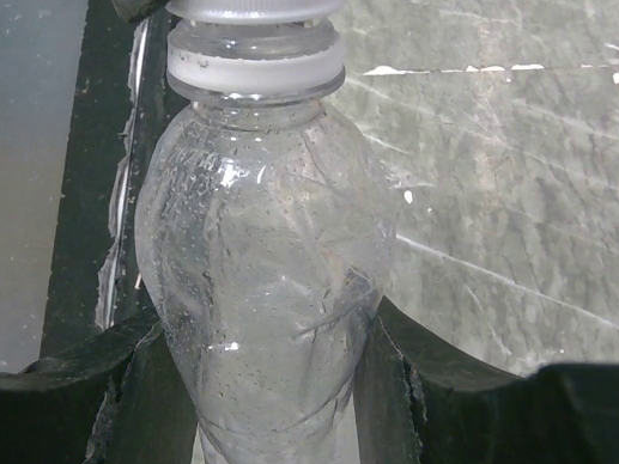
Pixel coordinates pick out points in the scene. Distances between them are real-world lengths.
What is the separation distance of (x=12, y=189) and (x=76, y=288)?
0.329ft

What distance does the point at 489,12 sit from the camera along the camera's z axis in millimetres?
307

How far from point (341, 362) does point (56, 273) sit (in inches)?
11.89

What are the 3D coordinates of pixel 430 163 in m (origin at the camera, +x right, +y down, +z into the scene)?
(0.076, -0.044, 0.299)

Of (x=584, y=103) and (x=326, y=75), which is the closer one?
(x=326, y=75)

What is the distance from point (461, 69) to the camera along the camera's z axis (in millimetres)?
304

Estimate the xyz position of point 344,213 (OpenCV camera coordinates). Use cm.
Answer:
(0.6, -0.3, 8.9)

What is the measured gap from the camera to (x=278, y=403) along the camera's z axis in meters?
0.096

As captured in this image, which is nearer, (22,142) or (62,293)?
(62,293)

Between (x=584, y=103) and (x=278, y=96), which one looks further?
(x=584, y=103)

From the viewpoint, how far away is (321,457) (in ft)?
0.378

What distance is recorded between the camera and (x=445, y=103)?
0.303m

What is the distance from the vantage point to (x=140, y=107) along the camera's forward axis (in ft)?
1.124

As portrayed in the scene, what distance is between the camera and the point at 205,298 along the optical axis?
87mm

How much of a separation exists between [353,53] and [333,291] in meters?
0.269

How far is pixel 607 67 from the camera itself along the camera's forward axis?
288 millimetres

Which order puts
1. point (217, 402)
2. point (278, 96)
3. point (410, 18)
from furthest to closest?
point (410, 18) > point (217, 402) > point (278, 96)

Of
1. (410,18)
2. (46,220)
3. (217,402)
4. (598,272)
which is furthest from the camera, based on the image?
(46,220)

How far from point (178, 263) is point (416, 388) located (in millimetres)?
47

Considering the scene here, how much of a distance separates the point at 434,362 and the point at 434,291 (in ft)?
0.707

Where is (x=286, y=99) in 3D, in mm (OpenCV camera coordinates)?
(-4, -22, 78)

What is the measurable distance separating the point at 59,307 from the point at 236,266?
300mm

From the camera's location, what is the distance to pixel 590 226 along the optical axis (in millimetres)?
276
